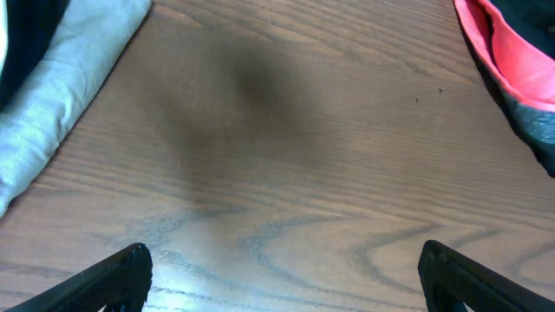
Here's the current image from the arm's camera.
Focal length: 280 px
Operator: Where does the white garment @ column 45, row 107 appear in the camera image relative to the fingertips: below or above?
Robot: above
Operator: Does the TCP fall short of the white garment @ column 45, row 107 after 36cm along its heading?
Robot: no
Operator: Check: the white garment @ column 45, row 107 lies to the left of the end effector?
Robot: yes
